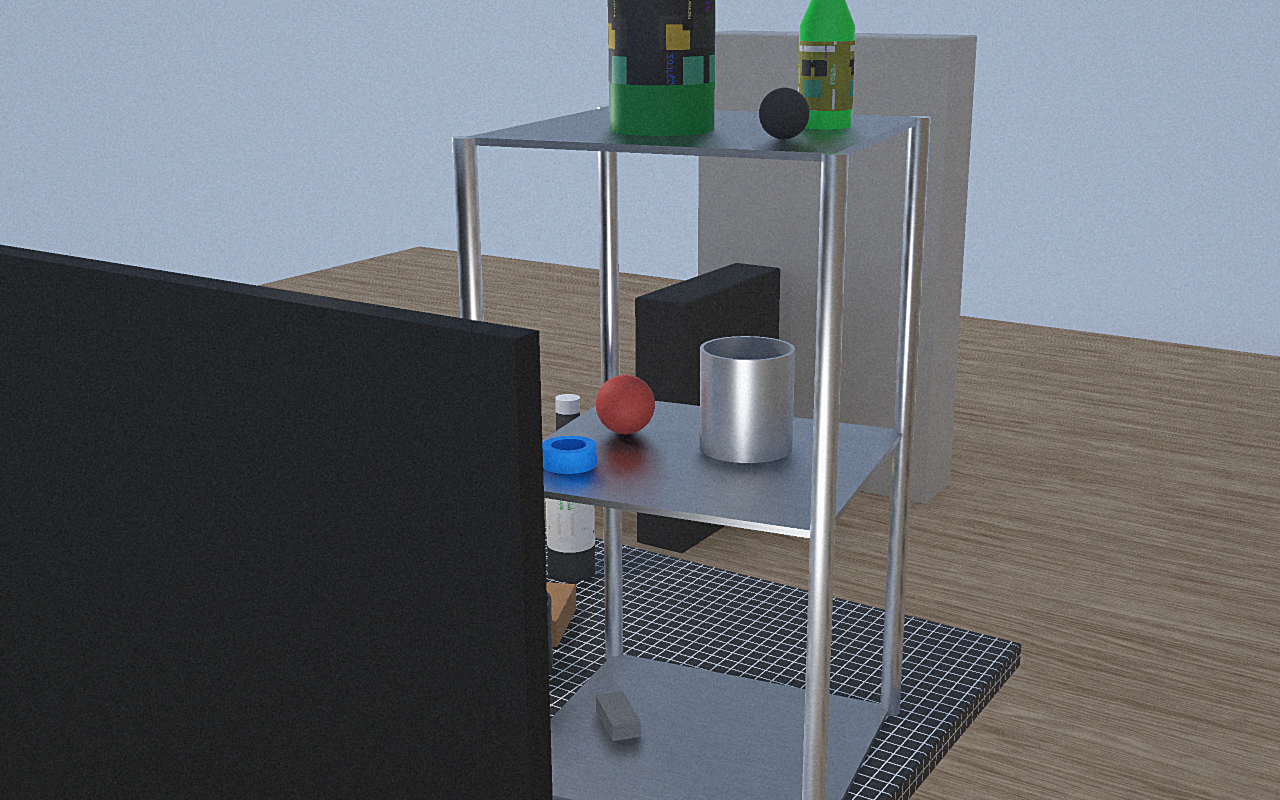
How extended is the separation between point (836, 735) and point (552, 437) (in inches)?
16.00

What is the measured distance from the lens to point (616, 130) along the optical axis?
1164 millimetres

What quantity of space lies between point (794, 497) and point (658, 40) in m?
0.391

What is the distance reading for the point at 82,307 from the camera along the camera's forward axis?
0.884 meters

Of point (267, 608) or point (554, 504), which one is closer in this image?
point (267, 608)

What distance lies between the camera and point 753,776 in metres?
1.322

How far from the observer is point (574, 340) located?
5708mm

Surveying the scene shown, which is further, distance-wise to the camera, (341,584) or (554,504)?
(554,504)

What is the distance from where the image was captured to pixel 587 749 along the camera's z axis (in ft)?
4.494

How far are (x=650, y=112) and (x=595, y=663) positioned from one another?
66.7cm

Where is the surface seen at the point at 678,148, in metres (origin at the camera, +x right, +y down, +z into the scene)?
(0.029, -0.191, 1.075)

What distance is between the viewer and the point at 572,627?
1638 millimetres

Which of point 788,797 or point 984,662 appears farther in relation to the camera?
point 984,662

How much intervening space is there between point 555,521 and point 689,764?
0.469 meters

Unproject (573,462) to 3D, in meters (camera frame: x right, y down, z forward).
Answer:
(-0.059, 0.055, 1.246)

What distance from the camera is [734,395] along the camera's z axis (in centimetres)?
125.7

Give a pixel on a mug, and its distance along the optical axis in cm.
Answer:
(746, 399), 125.5 cm

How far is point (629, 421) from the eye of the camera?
52.22 inches
